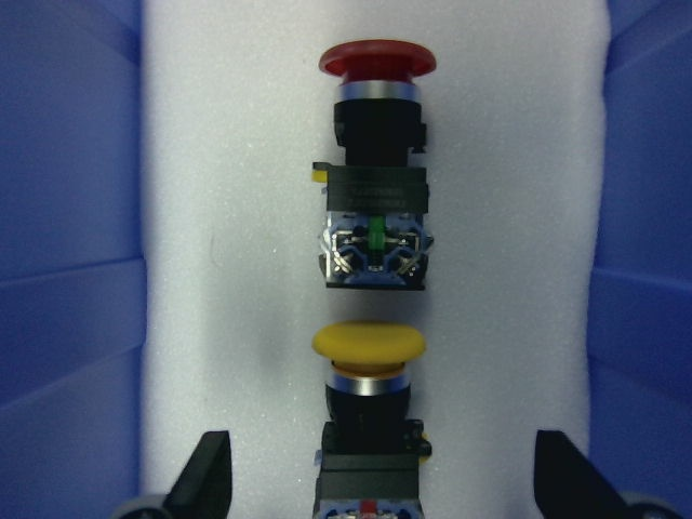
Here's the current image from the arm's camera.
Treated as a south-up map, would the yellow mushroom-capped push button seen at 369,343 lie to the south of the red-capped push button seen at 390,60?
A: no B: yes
A
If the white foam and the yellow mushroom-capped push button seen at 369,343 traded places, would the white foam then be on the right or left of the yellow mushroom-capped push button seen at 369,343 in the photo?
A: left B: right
B
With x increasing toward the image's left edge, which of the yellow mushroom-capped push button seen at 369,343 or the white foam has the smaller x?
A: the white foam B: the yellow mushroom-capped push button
B
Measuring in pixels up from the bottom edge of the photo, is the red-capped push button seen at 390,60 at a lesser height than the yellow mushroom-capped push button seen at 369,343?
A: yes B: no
B
